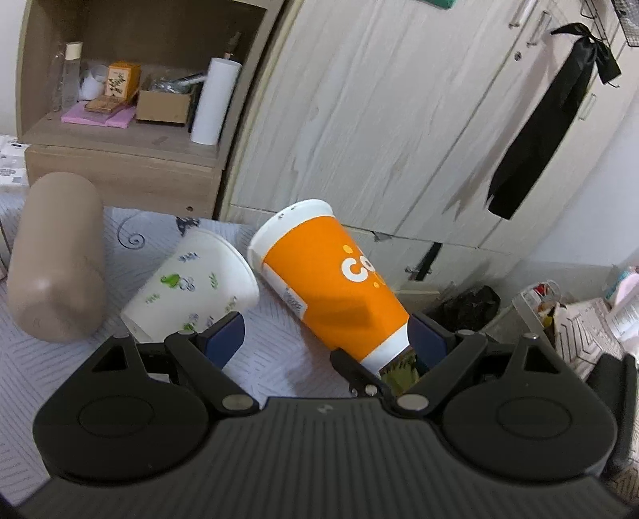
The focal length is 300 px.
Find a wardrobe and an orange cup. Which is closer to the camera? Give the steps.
Wardrobe: at (379, 120), depth ≈ 47.2 cm
Orange cup: at (331, 292), depth ≈ 21.0 cm
Depths: 21.0 < 47.2
Closer to the camera: orange cup
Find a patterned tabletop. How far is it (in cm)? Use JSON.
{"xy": [280, 343], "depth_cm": 22.9}
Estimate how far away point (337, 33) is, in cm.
35.1
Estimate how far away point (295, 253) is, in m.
0.217
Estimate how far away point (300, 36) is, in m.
0.346
